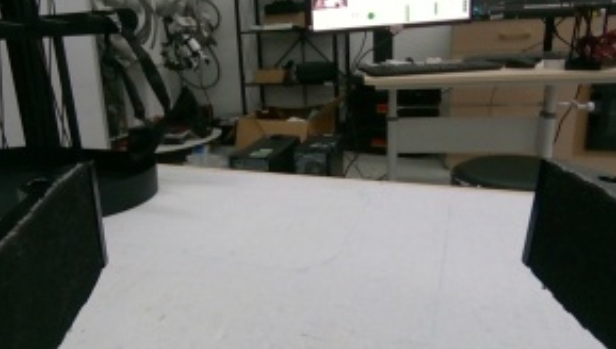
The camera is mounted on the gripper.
Input: Where along the depth axis is the surface at <527, 1>, counting from the camera?
1. 1.21 meters 2. 0.85 meters 3. 1.71 meters
Output: 3
Input: Need to know the nearer one: the surface at <448, 218> or the surface at <284, 45>.
1. the surface at <284, 45> 2. the surface at <448, 218>
Output: 2
Input: what is the distance from camera to the surface at <54, 126> minus the distance to the surface at <440, 313>
1. 1.21 meters 2. 0.79 meters
Output: 1
Input: Distance of the surface at <467, 50> relative to the surface at <527, 1>?
1. 0.72 meters 2. 0.19 meters 3. 0.37 meters 4. 0.10 meters
Output: 1
Input: Where along the depth axis is the surface at <114, 164>, counting from the camera?
1. 0.55 meters 2. 1.55 meters 3. 0.92 meters
Output: 1
